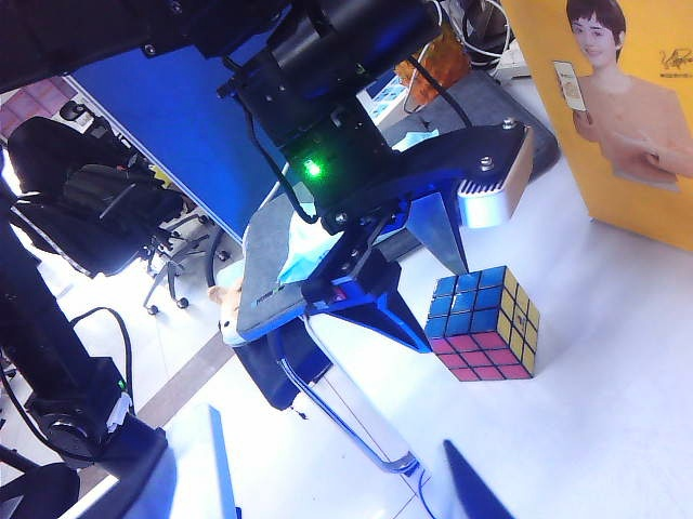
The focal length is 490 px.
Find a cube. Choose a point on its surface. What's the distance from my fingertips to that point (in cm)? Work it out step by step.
Where the fingertips would meet: at (306, 449), depth ≈ 9.6 cm
Cube: at (482, 327), depth ≈ 32.2 cm
Ahead = object depth − fingertip depth = 32.2 − 9.6 = 22.6 cm
Right of the fingertips ≈ 9.4 cm
Down from the fingertips ≈ 0.8 cm
Distance = √(ahead² + right² + down²) = √(22.6² + 9.4² + 0.8²) = 24.5 cm
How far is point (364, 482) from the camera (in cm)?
141.8
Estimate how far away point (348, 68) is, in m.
0.25
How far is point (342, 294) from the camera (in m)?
0.26
